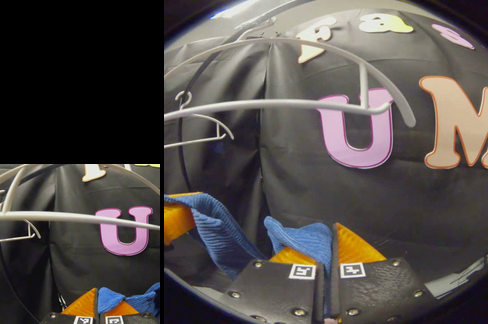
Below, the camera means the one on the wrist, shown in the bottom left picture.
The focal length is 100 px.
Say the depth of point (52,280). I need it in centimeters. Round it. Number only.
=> 60
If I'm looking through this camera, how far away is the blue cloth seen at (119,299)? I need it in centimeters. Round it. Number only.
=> 9
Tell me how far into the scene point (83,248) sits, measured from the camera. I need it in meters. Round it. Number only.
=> 0.56
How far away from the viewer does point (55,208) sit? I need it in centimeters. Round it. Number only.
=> 69
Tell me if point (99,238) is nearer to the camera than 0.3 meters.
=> no
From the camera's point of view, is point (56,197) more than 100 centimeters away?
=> no
